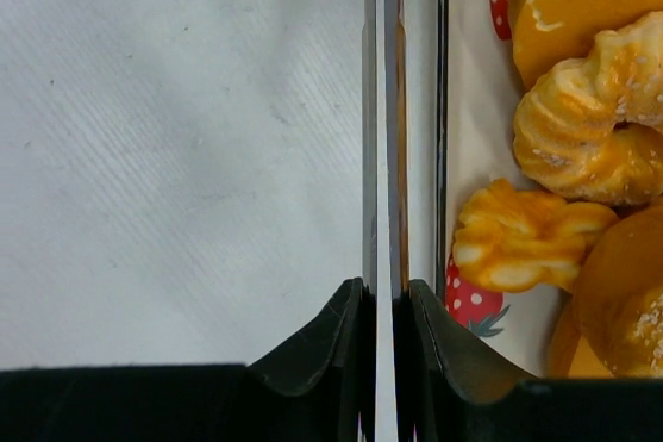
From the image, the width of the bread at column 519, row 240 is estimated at 7.8 centimeters.
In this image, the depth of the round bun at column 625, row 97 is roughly 21.7 centimeters.
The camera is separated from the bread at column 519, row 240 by 29.0 centimeters.
